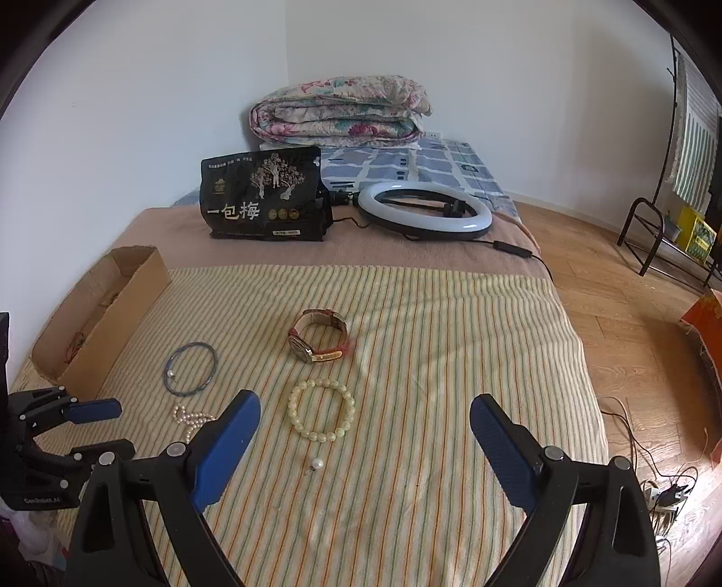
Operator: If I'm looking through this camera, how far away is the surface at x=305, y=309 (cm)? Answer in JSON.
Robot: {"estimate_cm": 29.0}
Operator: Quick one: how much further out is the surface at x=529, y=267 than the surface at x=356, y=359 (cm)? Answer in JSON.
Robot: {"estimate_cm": 11.5}
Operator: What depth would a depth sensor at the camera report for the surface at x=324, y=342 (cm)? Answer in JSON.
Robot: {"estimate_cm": 28.3}
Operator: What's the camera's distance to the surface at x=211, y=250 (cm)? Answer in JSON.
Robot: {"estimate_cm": 42.9}
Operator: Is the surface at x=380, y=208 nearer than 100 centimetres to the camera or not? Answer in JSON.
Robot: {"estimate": true}
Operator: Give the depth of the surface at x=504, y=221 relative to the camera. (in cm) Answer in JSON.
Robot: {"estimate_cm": 49.0}
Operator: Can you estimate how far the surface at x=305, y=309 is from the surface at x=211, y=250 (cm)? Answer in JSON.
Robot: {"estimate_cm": 27.0}
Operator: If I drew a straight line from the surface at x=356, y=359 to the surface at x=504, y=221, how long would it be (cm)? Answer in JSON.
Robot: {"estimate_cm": 43.5}
